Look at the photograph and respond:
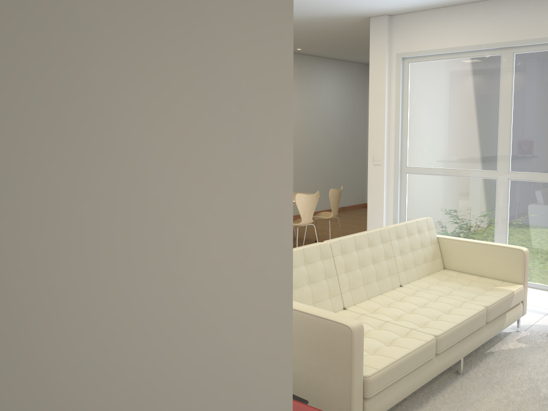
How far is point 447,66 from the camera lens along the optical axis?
21.1 ft

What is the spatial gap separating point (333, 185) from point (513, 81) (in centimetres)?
573

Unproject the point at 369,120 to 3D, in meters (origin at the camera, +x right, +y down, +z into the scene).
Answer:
(1.25, -1.12, 7.09)

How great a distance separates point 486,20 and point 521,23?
394 millimetres

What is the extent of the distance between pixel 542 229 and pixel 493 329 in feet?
7.36

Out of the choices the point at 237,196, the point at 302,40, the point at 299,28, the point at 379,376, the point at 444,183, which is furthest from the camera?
the point at 302,40

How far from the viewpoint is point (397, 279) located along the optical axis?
4.51 metres

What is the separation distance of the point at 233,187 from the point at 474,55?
261 inches

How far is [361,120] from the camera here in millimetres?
11911

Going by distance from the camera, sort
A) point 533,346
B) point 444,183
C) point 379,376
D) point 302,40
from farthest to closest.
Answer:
point 302,40
point 444,183
point 533,346
point 379,376

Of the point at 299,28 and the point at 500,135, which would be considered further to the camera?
the point at 299,28

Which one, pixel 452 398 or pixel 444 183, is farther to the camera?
pixel 444 183

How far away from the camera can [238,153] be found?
23cm

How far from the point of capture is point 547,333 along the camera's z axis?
4.67 m

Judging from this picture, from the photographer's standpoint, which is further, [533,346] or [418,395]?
[533,346]

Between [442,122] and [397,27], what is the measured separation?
1.36 metres

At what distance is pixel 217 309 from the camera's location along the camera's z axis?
226 millimetres

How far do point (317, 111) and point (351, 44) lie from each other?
189 cm

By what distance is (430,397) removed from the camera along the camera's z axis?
11.7 feet

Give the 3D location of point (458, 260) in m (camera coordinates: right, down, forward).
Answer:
(1.69, 0.51, 4.99)

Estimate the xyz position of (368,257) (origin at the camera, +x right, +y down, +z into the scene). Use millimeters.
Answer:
(746, 405, 4296)

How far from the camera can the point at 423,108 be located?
671cm

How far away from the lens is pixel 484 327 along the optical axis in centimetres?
406
